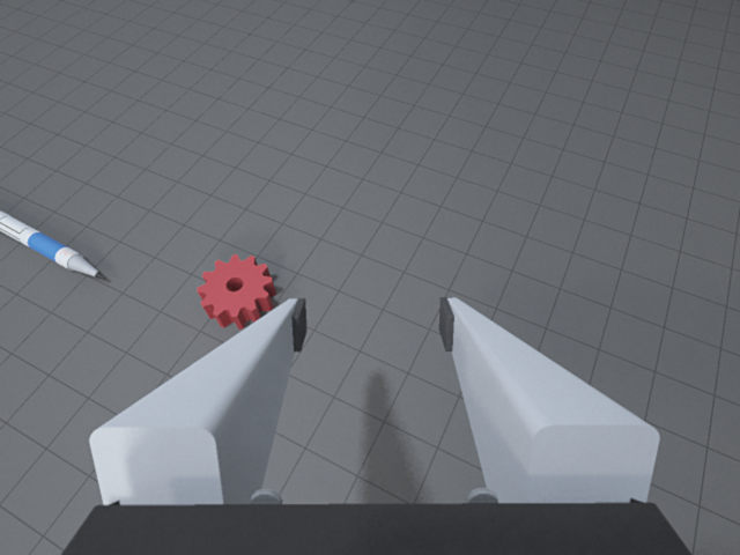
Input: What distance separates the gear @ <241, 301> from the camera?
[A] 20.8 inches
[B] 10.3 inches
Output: [B] 10.3 inches
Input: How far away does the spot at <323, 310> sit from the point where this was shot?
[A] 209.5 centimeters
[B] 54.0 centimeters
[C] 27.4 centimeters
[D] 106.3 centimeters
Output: [C] 27.4 centimeters
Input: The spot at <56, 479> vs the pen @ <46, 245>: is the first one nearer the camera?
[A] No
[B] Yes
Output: [B] Yes
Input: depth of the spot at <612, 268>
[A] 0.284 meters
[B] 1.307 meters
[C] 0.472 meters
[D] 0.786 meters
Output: [A] 0.284 meters
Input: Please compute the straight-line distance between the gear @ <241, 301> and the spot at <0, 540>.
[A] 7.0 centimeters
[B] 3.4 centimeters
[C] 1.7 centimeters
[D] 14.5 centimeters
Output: [D] 14.5 centimeters
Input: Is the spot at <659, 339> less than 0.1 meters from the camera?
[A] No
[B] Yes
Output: [A] No
